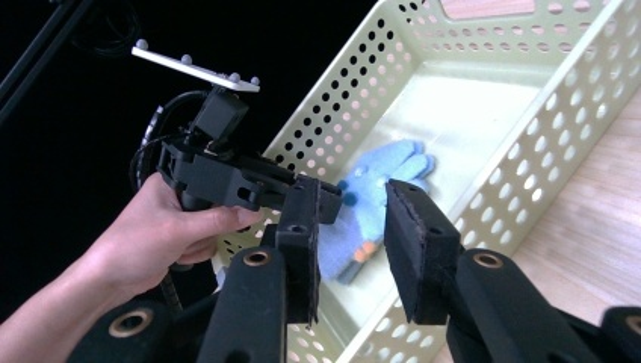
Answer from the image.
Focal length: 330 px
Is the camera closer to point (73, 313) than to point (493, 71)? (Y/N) Y
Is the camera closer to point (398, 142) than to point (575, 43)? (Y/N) N
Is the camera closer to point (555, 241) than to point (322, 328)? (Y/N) Y
